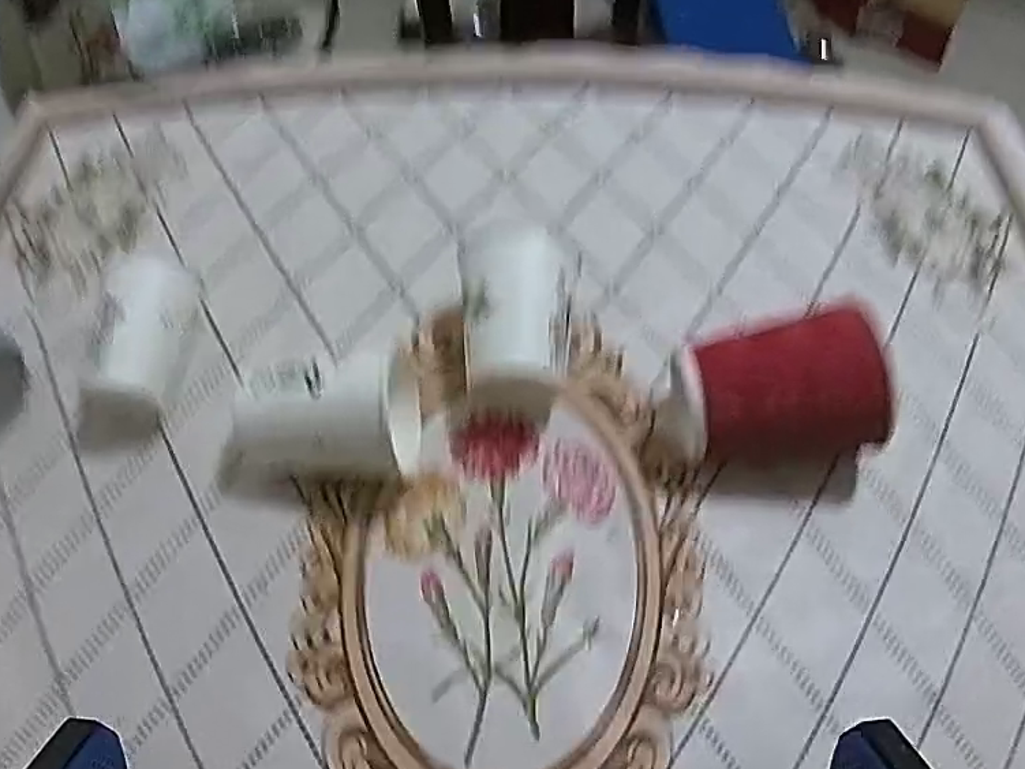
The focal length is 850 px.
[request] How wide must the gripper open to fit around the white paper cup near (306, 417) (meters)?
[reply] 0.062 m
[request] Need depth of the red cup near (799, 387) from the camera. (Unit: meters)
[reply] 0.414 m
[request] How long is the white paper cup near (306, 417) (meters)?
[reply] 0.100 m
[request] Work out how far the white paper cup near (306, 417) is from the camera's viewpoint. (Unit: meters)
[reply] 0.426 m
